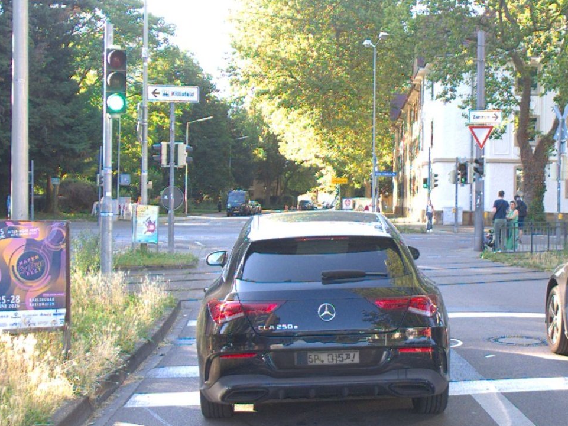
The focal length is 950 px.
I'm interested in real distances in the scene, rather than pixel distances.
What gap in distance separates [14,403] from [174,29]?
206 ft

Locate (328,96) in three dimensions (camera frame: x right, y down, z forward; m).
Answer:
(2.95, -7.32, 62.36)

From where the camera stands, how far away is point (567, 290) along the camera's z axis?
30.5 ft

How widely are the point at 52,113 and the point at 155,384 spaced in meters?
51.0

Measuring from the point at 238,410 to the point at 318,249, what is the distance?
110 centimetres

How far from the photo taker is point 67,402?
6849mm

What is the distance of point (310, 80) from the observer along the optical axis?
63540 millimetres

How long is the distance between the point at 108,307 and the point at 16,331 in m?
4.49

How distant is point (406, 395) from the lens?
5.92m

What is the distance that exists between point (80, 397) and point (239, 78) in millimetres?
61101

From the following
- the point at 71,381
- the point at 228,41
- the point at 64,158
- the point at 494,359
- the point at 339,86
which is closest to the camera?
the point at 71,381

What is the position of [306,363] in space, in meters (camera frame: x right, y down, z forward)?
(0.14, 0.88, 5.88)

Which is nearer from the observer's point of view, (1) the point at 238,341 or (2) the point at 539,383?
(1) the point at 238,341

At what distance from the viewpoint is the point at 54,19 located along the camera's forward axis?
59539 millimetres

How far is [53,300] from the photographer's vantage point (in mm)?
8117

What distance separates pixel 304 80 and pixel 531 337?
173 ft

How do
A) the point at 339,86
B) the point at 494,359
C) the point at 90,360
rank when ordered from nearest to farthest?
the point at 90,360 → the point at 494,359 → the point at 339,86

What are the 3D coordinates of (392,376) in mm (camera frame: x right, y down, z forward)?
(649, 933, 5696)

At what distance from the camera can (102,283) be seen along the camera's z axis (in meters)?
12.4

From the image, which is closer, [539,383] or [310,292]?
[310,292]

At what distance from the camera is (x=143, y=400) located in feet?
24.9

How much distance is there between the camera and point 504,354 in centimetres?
928
